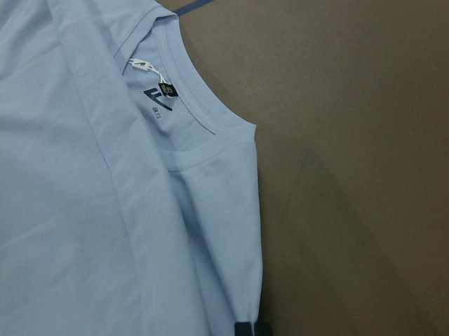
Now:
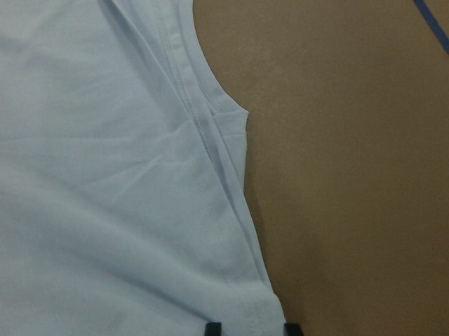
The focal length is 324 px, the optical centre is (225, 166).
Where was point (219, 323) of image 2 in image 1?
out of view
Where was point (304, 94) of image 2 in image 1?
[357, 117]
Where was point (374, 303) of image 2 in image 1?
out of view
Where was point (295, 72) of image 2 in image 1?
[340, 93]
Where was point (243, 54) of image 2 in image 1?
[280, 86]
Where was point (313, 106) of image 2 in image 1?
[371, 127]
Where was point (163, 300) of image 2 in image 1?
out of view
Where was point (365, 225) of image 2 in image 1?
out of view
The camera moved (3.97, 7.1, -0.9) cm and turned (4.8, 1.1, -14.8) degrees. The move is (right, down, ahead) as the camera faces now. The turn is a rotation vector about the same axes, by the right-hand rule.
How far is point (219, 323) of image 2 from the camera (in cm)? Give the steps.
In image 1: out of view, so can't triangulate
Estimated depth: about 17.0 cm
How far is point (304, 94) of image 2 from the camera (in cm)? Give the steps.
In image 1: (357, 117)
Lens distortion: small
Without the rotation = (357, 117) rotated by (-4.8, -1.1, 14.8) degrees = (354, 178)
Parallax in y = 178 - 94 = 84 px
Pixels from centre = 178 - 166 = 12 px
Depth = (focal length * move down - pixels from centre * move ahead) / parallax = (324 * 7.1 - 12 * (-0.9)) / 84 = (2300.4 - (-10.8)) / 84 = 2311.2 / 84 = 27.5 cm
